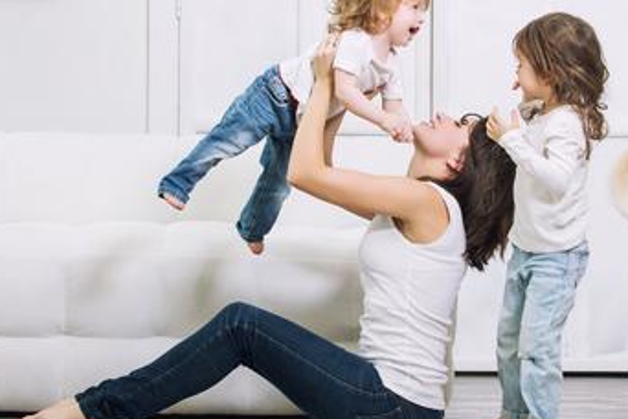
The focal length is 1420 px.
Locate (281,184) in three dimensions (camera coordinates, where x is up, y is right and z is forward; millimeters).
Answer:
(57, -73, 3253)

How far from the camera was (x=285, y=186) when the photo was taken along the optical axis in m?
3.26

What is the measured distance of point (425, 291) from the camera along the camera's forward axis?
9.60 feet

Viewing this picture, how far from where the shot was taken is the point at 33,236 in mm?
3518

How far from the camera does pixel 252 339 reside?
9.52 feet

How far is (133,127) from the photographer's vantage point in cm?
495

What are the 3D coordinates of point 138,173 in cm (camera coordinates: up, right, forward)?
(10, -48, 389)

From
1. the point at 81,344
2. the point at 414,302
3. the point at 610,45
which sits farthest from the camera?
the point at 610,45

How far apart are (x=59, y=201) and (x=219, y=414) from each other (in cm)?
80

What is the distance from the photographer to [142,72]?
495cm

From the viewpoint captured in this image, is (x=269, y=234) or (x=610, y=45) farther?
(x=610, y=45)

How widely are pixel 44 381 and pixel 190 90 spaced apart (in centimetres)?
167

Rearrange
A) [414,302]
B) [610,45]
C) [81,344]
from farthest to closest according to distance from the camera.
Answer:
[610,45]
[81,344]
[414,302]

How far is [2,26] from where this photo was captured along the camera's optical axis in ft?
16.4

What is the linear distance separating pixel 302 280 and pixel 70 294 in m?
0.56

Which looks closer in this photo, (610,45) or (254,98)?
(254,98)

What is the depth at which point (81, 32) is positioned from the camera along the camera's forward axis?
4984 mm

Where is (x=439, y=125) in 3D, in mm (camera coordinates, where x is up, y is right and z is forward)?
(183, 275, 3093)

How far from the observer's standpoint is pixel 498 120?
296cm

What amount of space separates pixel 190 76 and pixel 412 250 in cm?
213

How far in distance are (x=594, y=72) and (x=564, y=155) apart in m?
0.23

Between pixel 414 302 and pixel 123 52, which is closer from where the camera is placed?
pixel 414 302

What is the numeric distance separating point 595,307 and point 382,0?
6.32 ft
